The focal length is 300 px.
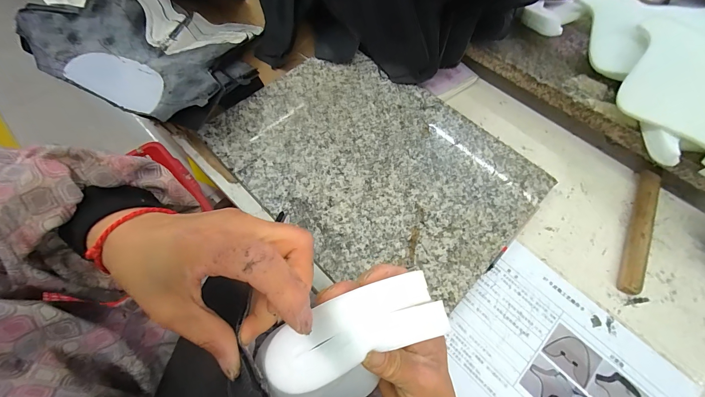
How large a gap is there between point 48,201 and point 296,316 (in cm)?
17.4

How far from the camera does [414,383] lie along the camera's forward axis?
195 mm

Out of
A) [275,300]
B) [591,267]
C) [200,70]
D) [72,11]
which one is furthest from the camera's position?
[72,11]

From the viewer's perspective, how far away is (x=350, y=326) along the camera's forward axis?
186 mm

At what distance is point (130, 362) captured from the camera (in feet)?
0.769

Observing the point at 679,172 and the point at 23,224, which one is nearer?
the point at 23,224

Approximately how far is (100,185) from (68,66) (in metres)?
0.390

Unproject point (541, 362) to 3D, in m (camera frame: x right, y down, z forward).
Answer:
(0.201, 0.175, 0.322)

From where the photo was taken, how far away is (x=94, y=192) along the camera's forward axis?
0.201 m

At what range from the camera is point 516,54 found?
45.5 cm

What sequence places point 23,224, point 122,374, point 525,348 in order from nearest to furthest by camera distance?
point 23,224, point 122,374, point 525,348

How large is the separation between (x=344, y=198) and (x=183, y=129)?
0.264 m

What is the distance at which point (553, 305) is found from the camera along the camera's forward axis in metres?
0.348

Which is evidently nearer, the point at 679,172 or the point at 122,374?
the point at 122,374

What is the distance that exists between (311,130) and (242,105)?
4.40 inches

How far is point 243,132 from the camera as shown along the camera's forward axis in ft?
1.374

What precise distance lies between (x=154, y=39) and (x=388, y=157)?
403 millimetres

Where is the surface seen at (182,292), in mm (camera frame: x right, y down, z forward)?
(-88, 49, 156)

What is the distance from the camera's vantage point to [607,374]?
1.041 ft

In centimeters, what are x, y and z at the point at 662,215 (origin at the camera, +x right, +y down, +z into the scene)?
(40.9, 2.3, 39.9)

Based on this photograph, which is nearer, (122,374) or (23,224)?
(23,224)

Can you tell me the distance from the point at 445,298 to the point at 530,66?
36.2 cm

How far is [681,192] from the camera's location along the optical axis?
1.362 ft
